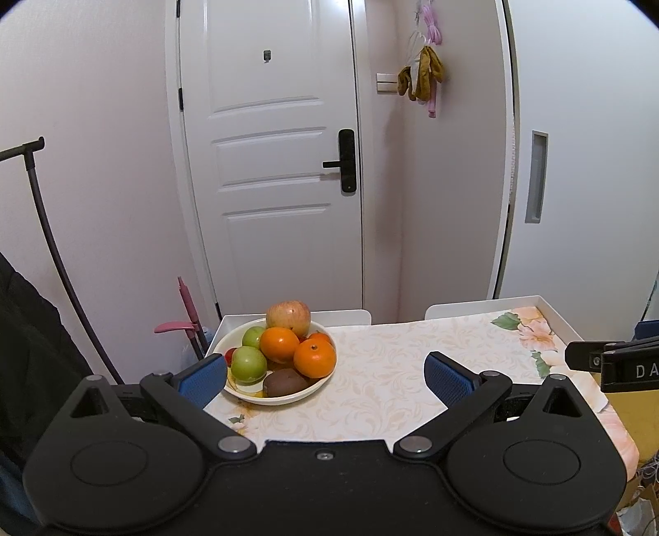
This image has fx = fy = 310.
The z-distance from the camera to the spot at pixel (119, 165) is seven hundred ninety-seven millimetres.
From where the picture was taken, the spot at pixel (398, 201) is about one thousand three hundred twenty-seven millimetres away.
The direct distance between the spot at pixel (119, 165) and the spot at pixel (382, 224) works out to one thousand one hundred sixteen millimetres.
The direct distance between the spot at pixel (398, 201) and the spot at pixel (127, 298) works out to one thousand one hundred sixty-seven millimetres.
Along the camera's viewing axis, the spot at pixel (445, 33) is five hundred sixty-five millimetres out.
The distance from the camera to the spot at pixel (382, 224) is one thousand three hundred seventy-seven millimetres.
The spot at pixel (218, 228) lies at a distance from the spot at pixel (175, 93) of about six hundred eighty-nine millimetres.
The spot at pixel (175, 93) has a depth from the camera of one thousand forty-nine millimetres.
